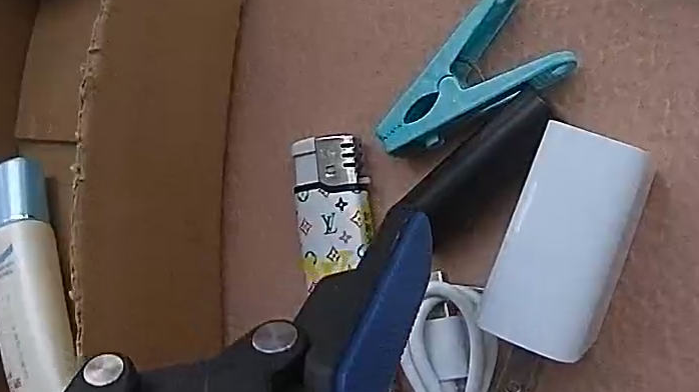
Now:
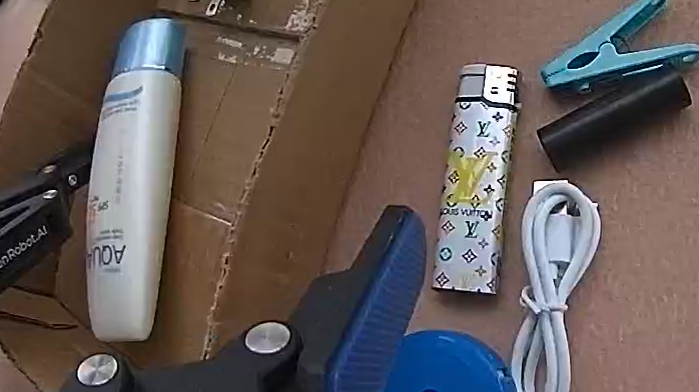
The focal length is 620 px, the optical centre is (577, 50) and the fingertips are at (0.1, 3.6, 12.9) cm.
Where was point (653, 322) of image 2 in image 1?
out of view
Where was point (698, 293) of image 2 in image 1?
[642, 376]
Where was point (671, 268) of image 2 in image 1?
[600, 353]
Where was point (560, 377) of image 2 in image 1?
out of view
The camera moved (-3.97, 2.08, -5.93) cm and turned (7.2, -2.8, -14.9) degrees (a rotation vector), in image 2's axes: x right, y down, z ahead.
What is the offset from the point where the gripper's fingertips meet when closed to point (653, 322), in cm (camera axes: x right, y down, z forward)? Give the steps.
In image 1: out of view, so can't triangulate
Estimated depth ~ 18.2 cm
Right of the camera ~ 2.4 cm
Down from the camera ~ 8.6 cm
Offset = (right, down, depth) - fingertips = (2.4, 8.6, 18.2) - (0.1, 3.6, 12.9) = (2.3, 5.0, 5.3) cm
Between the fingers? no
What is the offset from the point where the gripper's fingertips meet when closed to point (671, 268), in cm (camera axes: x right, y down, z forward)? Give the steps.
In image 1: (600, 353)
Lens distortion: noticeable, but triangulation still works here
Corrected for the turn = (600, 353) rotated by (-7.2, 2.8, 14.9) degrees = (538, 455)
Parallax in y = 455 - 268 = 187 px
Pixels from centre = 455 - 50 = 405 px
Depth = (focal length * move down - pixels from centre * move ahead) / parallax = (620 * 2.08 - 405 * (-5.93)) / 187 = (1289.6 - (-2401.65)) / 187 = 3691.25 / 187 = 19.7 cm
Right of the camera ~ 3.1 cm
Down from the camera ~ 7.3 cm
Offset = (right, down, depth) - fingertips = (3.1, 7.3, 19.7) - (0.1, 3.6, 12.9) = (3.0, 3.7, 6.8) cm
Between the fingers? no
